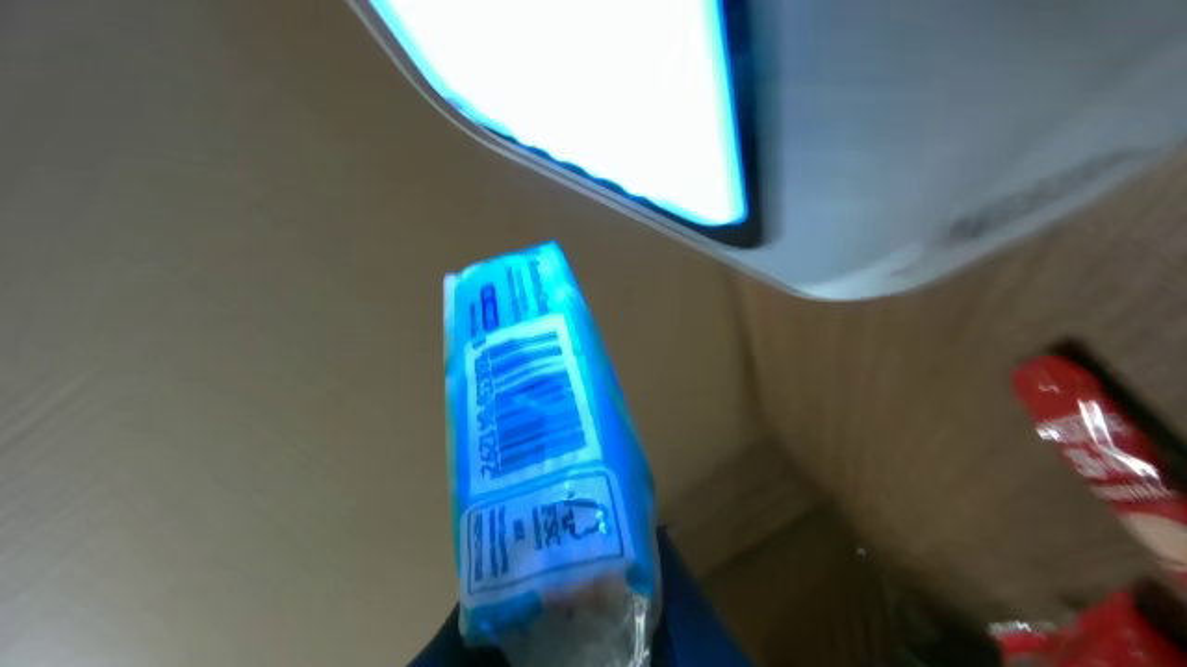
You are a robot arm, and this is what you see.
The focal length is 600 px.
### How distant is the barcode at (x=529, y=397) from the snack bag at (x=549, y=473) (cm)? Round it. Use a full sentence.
In the real scene, the snack bag at (x=549, y=473) and the barcode at (x=529, y=397) are separated by 1cm, point to point.

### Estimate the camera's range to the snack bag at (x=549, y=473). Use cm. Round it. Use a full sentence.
The z-distance from the camera to the snack bag at (x=549, y=473) is 7cm.

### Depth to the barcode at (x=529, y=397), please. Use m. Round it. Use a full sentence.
The range from the camera to the barcode at (x=529, y=397) is 0.08m.

